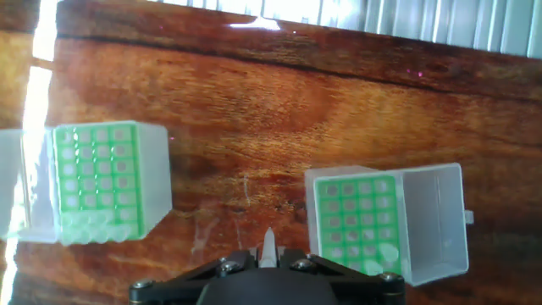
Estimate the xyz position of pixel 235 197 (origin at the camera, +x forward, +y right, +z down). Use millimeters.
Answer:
(475, -48, 61)

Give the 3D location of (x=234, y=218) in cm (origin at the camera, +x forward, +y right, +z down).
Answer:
(47.6, -4.9, 8.6)

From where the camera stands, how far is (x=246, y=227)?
47.6 centimetres

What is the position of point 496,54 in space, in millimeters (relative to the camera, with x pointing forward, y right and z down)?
(464, 269, -114)

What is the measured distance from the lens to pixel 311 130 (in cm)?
47.0

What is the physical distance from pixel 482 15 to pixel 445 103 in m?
0.115

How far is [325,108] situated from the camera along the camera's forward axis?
1.537 feet

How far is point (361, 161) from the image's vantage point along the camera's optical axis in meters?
0.470

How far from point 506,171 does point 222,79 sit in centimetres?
36.3

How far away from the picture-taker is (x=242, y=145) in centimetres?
47.2

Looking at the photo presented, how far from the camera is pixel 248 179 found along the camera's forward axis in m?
0.474

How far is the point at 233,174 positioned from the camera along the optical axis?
47.4cm

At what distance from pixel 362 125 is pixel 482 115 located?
0.144 metres

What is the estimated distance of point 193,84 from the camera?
470 millimetres

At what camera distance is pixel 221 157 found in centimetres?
47.3

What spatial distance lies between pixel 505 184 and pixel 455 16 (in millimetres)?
212

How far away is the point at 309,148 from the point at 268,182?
6.6cm

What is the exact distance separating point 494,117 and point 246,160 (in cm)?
30.6
